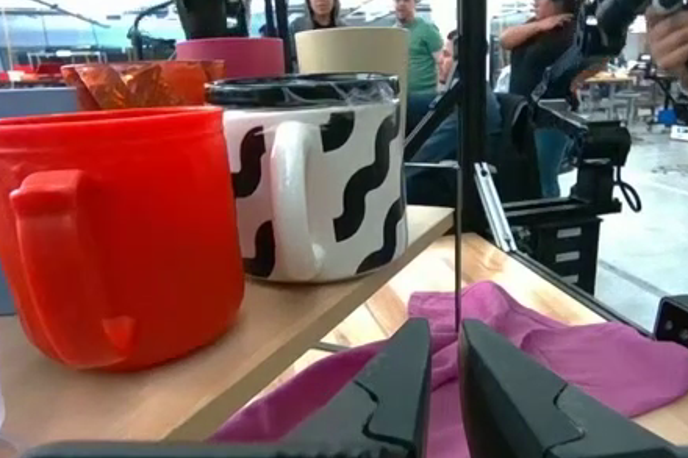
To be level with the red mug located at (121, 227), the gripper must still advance 5.5 cm.
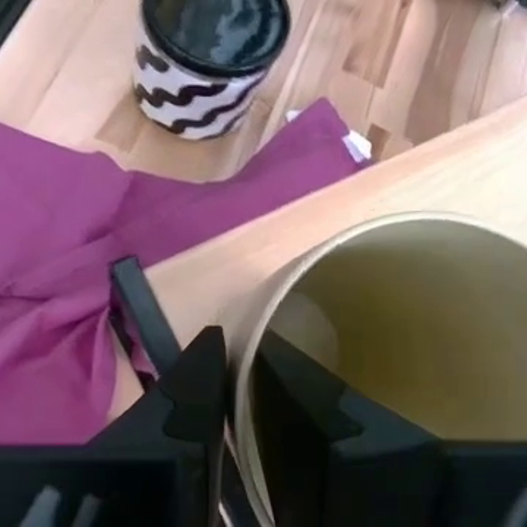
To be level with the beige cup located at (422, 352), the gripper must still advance 3.3 cm.
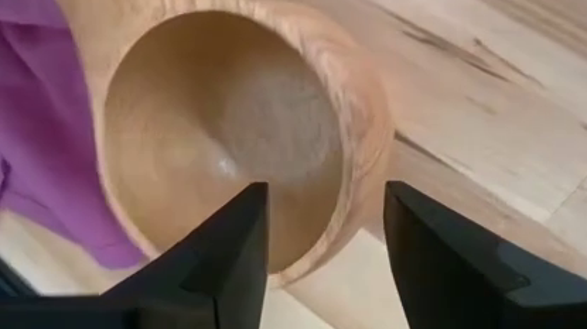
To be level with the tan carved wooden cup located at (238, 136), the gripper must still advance 7.7 cm.
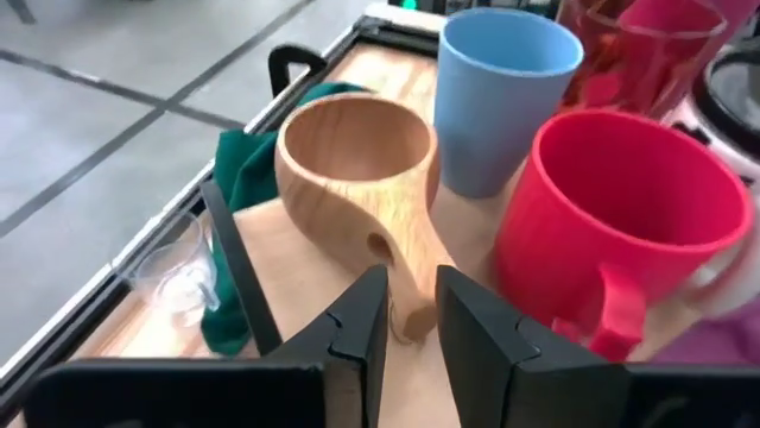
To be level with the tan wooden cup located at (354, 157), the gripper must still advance 15.8 cm.
